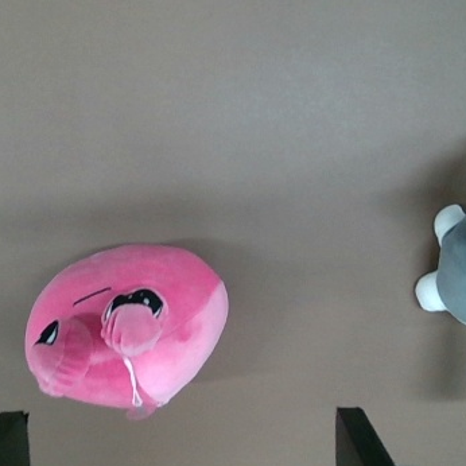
<question>How far apart are the fingertips and the pink toy @ [125, 326] in cm? Digits only.</question>
<answer>21.1</answer>
